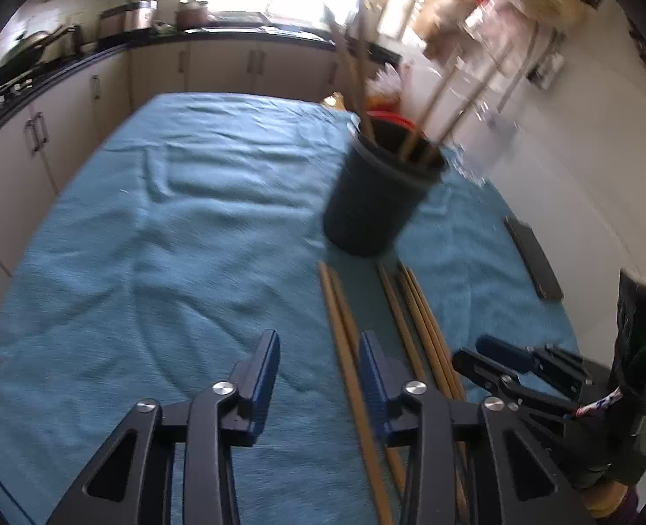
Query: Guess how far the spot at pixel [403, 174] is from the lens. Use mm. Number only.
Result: 165
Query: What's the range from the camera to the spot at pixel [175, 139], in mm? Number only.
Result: 281
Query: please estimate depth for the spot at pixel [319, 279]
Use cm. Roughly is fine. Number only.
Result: 21
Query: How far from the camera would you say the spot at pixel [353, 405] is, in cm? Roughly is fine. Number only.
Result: 15
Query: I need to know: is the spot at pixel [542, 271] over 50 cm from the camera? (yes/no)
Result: No
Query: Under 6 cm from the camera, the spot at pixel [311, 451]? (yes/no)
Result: No
